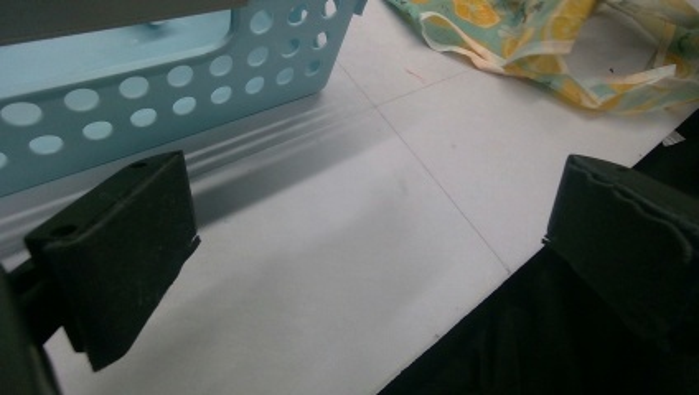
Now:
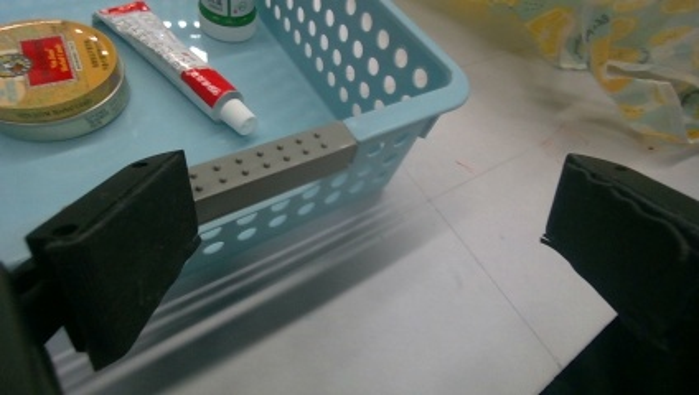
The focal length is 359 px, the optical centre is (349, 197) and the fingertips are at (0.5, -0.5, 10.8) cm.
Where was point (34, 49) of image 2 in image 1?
out of view
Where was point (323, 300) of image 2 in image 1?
[246, 203]
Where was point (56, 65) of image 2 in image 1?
out of view
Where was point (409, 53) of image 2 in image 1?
out of view
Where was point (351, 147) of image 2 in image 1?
out of view
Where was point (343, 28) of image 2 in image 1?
out of view
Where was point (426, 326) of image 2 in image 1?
[365, 232]
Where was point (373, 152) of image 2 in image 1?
[294, 20]
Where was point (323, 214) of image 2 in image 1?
[249, 114]
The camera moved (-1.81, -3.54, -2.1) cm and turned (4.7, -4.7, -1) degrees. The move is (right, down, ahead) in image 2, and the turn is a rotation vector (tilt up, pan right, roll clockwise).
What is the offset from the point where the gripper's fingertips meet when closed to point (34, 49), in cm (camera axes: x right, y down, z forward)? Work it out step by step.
In image 1: out of view, so can't triangulate
Depth ≈ 18.7 cm
Right of the camera ≈ -16.6 cm
Down from the camera ≈ -7.8 cm
Offset = (right, down, depth) − fingertips = (-16.6, -7.8, 18.7) − (0.5, -0.5, 10.8) = (-17.1, -7.3, 7.9) cm
Between the fingers? no
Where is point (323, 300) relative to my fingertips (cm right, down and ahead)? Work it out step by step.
In image 1: (246, 203)
Lens distortion: small
Corrected for the turn = (246, 203) rotated by (-4.7, 4.7, 1) degrees = (276, 231)
Disparity in y = 231 − 300 = -69 px
Pixels from centre = 231 − 197 = 34 px
Depth = (focal length × move down − pixels from centre × move ahead) ÷ disparity = (359 × (-3.54) − 34 × (-2.1)) ÷ (-69) = (-1270.86 − (-71.4)) ÷ (-69) = -1199.46 ÷ (-69) = 17.4 cm
Right of the camera = (x − centre x) × depth ÷ focal length = (323 − 349) × 17.4 ÷ 359 = -1.3 cm
Down from the camera = (y − centre y) × depth ÷ focal length = (300 − 197) × 17.4 ÷ 359 = 5.0 cm
Offset = (right, down, depth) − fingertips = (-1.3, 5.0, 17.4) − (0.5, -0.5, 10.8) = (-1.8, 5.5, 6.6) cm
Between the fingers? no
